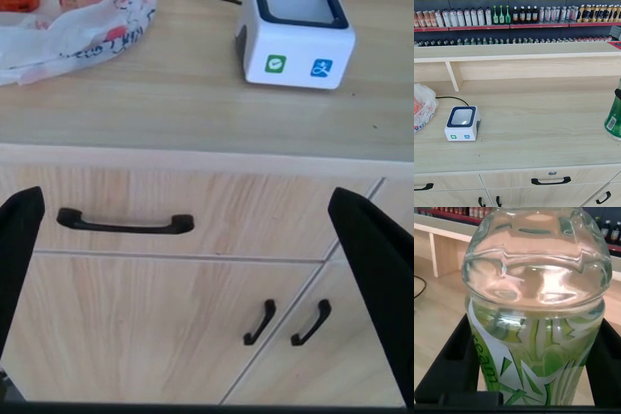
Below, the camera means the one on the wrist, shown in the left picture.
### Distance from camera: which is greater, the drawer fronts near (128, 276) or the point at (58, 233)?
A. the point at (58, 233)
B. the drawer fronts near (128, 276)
B

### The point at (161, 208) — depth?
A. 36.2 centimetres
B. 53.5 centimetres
A

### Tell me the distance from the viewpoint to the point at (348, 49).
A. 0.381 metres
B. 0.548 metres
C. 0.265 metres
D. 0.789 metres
A

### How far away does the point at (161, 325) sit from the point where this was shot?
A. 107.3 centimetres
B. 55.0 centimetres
B

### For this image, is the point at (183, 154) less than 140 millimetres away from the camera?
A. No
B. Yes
A

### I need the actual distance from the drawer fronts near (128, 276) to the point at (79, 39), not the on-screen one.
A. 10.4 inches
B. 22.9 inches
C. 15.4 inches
A

